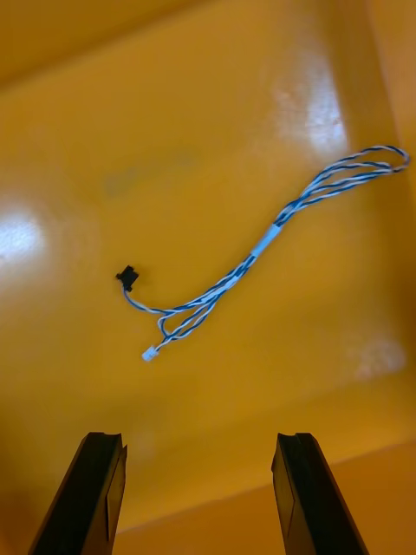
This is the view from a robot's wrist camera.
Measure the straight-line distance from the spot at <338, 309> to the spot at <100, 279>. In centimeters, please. 13.4cm
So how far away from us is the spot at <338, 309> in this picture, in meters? 0.191m
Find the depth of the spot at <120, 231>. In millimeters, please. 184mm
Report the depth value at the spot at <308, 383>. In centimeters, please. 20.0cm
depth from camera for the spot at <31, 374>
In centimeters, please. 20.2cm
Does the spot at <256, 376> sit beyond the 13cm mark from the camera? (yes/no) Yes
